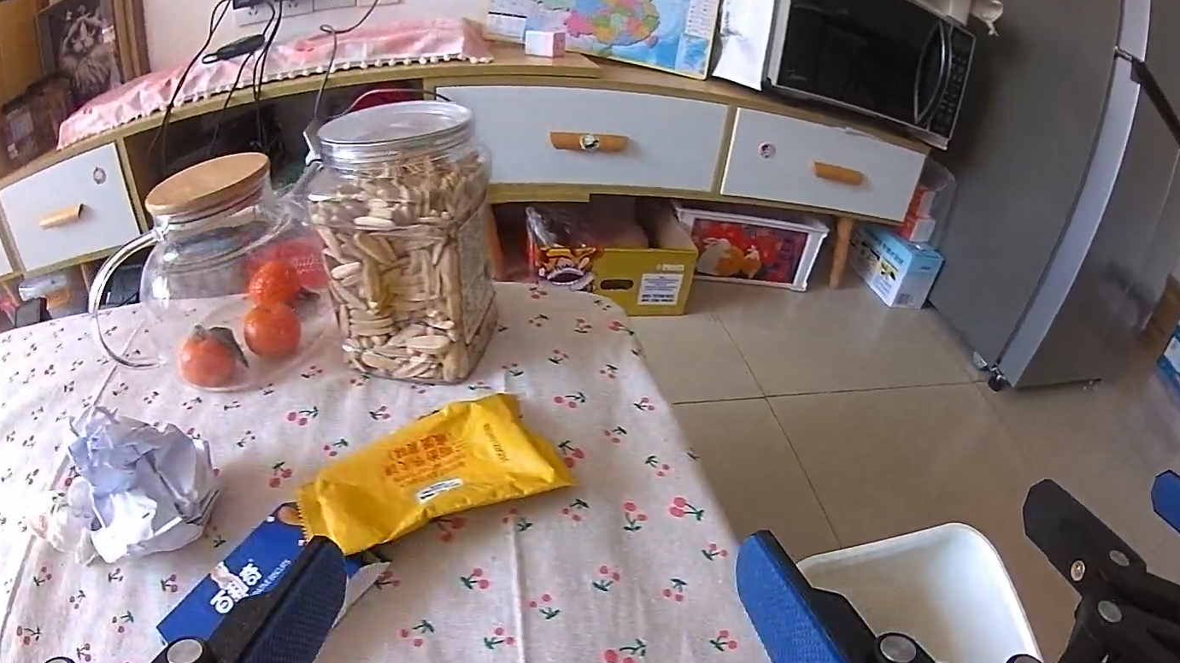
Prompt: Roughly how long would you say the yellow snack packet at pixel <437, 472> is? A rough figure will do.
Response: 12 cm

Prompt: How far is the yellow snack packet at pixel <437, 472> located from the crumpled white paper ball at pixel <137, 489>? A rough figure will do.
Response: 16 cm

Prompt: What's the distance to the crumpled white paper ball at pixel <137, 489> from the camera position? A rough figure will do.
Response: 20 cm

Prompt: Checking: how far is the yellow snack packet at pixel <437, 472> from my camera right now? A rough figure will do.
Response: 25 cm

